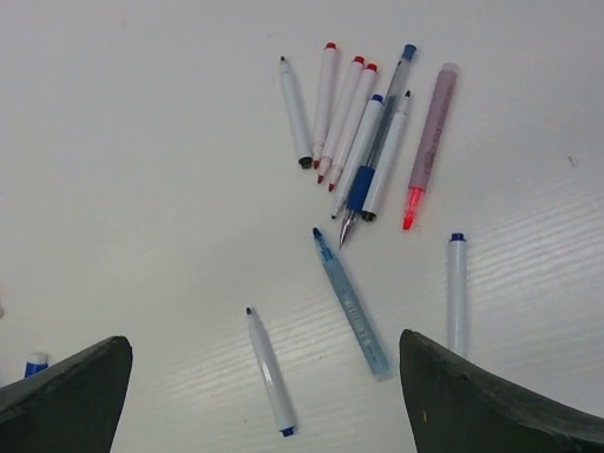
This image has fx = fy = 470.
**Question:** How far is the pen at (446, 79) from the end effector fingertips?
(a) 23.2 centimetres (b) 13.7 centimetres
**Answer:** a

